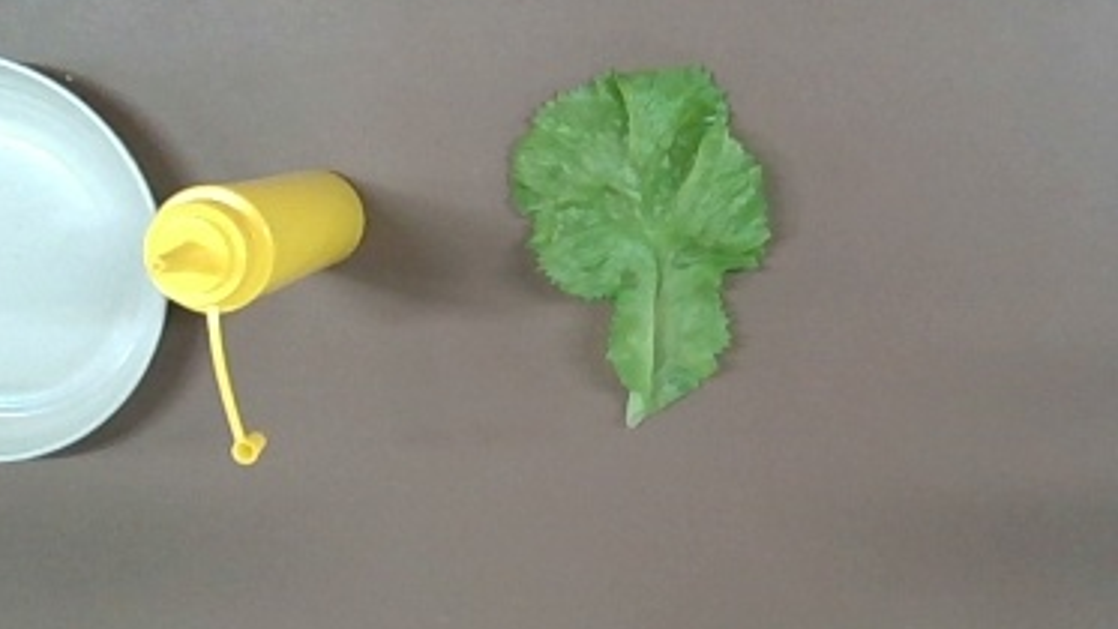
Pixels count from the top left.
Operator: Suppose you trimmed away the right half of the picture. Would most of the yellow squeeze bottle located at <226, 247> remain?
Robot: Yes.
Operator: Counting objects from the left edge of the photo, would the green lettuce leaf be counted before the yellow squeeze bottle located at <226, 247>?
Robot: No.
